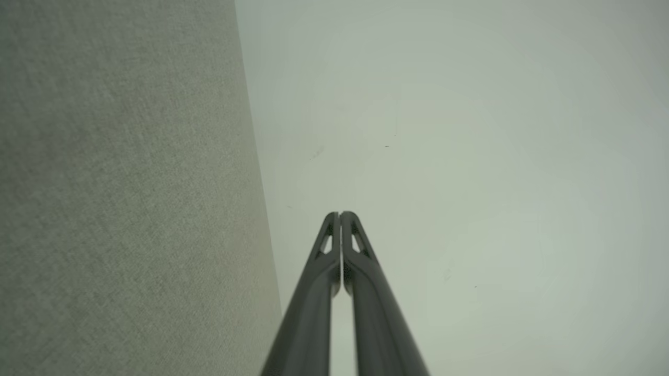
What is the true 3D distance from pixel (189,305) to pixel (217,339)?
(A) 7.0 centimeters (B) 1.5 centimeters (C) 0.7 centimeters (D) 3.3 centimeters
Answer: A
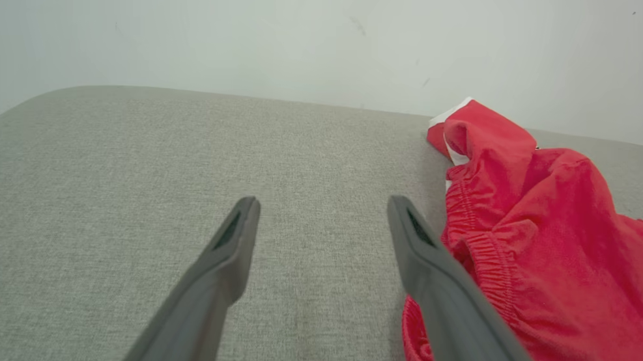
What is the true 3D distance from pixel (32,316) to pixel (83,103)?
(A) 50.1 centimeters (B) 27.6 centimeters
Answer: B
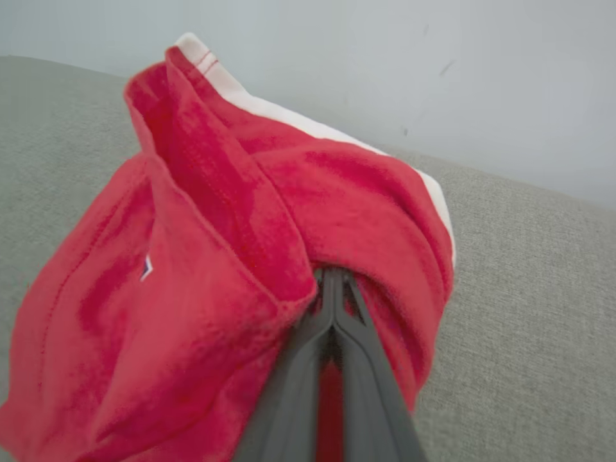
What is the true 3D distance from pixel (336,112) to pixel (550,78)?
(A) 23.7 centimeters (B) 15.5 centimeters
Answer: A
